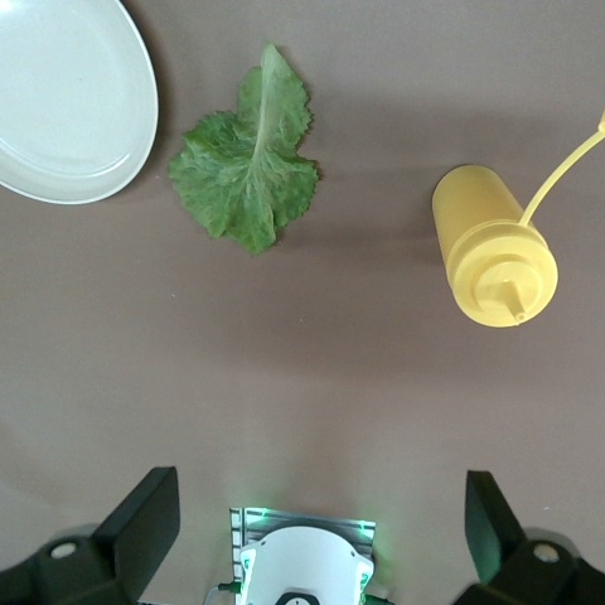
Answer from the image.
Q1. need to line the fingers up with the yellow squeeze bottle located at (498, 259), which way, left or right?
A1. Right.

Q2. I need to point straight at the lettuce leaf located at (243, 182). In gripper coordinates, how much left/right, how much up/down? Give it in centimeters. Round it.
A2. Left by 9 cm, up by 13 cm.

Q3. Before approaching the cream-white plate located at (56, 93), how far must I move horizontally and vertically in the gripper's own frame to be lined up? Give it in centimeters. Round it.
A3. Left by 24 cm, up by 21 cm.

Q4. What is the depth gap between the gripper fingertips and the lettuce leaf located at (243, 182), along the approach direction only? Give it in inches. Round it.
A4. Approx. 11 in.

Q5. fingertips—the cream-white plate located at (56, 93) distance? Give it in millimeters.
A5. Approx. 413 mm.

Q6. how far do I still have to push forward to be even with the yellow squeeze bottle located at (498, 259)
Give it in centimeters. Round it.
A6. Approx. 12 cm.

